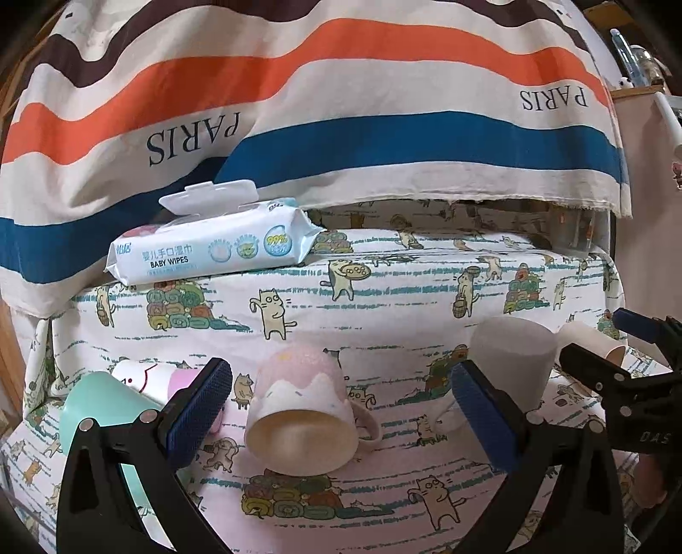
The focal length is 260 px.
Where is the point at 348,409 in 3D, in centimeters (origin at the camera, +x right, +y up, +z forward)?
(0.6, -8.9, 17.3)

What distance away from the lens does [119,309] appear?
201 mm

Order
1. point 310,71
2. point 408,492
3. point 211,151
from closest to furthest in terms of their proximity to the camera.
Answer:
1. point 408,492
2. point 310,71
3. point 211,151

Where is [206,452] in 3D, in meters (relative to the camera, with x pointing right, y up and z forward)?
(-0.121, -0.153, 0.180)

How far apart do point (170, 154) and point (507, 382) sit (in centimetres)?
35.6

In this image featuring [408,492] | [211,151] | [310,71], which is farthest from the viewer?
[211,151]

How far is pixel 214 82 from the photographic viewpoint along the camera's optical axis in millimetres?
193

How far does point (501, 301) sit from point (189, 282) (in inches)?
13.16

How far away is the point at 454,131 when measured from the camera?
247 millimetres

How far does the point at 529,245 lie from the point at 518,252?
94 mm

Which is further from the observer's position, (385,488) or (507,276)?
(507,276)

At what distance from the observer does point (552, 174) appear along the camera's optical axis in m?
0.261

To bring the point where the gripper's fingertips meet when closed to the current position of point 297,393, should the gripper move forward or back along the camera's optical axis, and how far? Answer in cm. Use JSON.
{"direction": "forward", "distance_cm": 3.1}

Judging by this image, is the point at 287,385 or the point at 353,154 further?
the point at 353,154

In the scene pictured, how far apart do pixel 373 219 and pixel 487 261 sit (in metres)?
0.183

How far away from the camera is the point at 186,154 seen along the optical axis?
222 mm

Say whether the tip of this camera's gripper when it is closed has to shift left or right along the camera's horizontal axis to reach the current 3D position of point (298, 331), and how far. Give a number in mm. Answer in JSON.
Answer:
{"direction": "left", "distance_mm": 38}

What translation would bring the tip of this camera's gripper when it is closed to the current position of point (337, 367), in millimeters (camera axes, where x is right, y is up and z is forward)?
(-1, -39, 97)

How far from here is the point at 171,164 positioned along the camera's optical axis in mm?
213

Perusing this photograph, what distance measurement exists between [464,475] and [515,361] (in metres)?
0.106

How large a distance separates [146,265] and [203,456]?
0.588 feet

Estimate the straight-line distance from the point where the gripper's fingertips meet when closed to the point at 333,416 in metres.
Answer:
0.055

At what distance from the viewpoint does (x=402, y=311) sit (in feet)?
0.816

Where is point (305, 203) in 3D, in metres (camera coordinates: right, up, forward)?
(-0.042, 0.100, 0.309)

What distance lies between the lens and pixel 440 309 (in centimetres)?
25.4

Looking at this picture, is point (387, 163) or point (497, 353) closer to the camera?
point (497, 353)

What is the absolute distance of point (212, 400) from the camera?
0.089 meters
